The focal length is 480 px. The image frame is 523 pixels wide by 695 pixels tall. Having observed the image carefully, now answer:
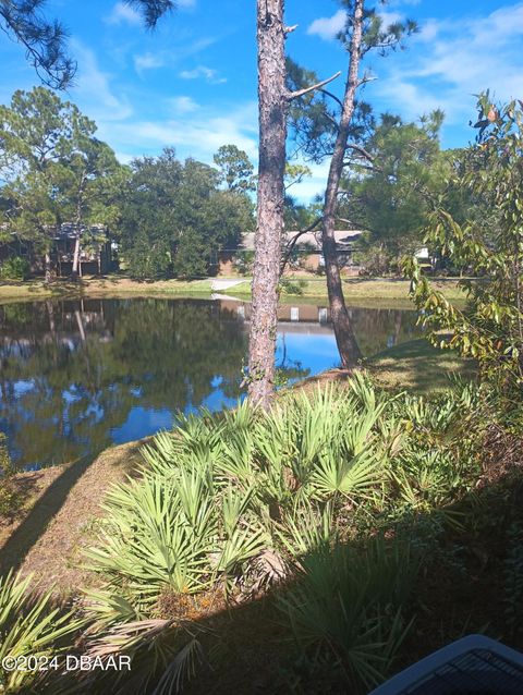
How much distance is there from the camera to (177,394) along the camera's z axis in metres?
14.9

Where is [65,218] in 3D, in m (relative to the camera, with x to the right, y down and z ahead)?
(-18.57, -12.26, 45.56)

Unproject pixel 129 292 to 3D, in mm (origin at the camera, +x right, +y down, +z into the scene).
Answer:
(-13055, -5426, 47312)

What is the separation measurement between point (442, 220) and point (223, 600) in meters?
4.10

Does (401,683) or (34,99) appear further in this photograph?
(34,99)

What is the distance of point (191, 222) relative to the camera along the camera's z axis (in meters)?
51.3

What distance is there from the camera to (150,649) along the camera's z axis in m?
3.33

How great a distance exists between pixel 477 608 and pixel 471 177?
409cm

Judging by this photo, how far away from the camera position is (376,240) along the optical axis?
1783cm

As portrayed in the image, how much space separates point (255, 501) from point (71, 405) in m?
10.9

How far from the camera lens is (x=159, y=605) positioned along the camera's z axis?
144 inches

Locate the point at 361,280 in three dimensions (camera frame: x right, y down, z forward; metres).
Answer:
(9.52, -6.40, 45.81)

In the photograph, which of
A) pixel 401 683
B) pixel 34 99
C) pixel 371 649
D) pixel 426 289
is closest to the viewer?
pixel 401 683

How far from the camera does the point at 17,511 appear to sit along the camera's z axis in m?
7.41

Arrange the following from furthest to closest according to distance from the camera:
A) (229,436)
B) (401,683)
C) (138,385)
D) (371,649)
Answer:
(138,385) > (229,436) > (371,649) > (401,683)

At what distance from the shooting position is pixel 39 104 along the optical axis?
44969 millimetres

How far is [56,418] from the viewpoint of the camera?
12.7 metres

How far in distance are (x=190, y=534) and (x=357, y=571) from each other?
143 centimetres

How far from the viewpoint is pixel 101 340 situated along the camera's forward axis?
24906 mm

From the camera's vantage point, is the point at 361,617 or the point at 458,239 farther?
the point at 458,239

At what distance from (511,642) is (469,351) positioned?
2956mm

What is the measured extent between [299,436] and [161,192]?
2092 inches

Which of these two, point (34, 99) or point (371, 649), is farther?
point (34, 99)
